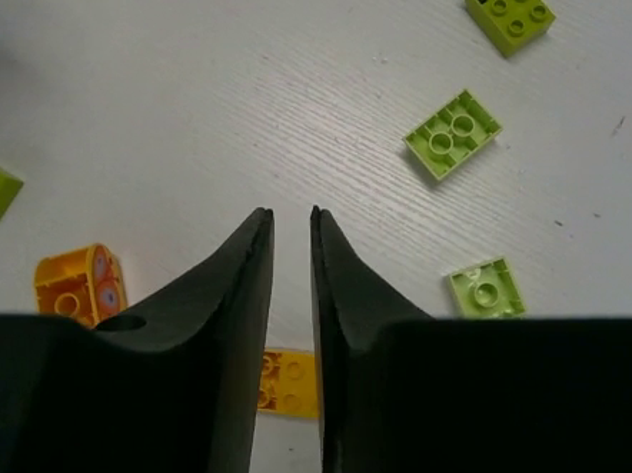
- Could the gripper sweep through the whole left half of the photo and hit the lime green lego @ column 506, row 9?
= no
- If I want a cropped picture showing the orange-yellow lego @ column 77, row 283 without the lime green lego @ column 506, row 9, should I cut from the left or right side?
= right
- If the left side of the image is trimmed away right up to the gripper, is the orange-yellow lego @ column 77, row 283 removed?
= yes
